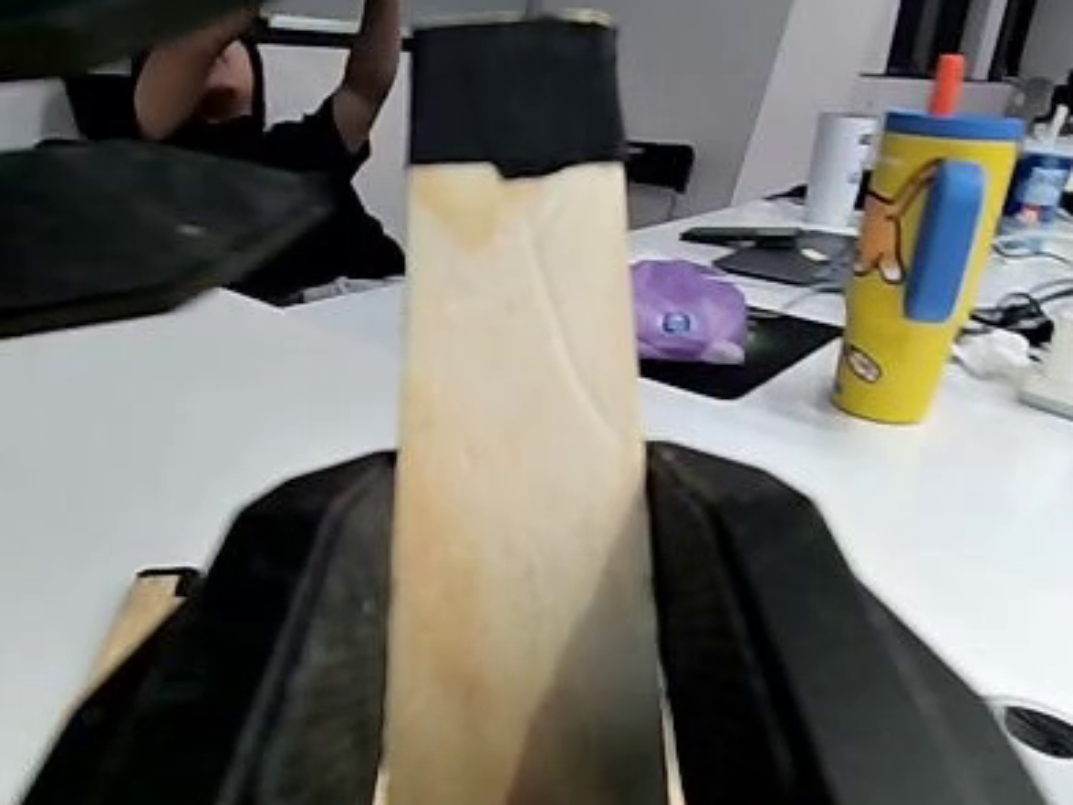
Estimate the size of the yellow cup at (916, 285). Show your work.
True size ~ 19.9 cm
Opposite edges: (884, 419), (956, 119)
Apparent size = sqrt((956 - 884)**2 + (419 - 119)**2) = 309 px
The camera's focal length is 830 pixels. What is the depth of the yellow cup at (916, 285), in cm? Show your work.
Distance = focal length * true size / apparent size = 830 * 19.9 / 309 = 53.5 cm
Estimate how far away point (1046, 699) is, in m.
0.331
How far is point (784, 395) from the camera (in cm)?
64.3
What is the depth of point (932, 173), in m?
0.518
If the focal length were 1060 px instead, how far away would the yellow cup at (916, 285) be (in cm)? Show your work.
Distance = focal length * true size / apparent size = 1060 * 19.9 / 309 = 68.3 cm
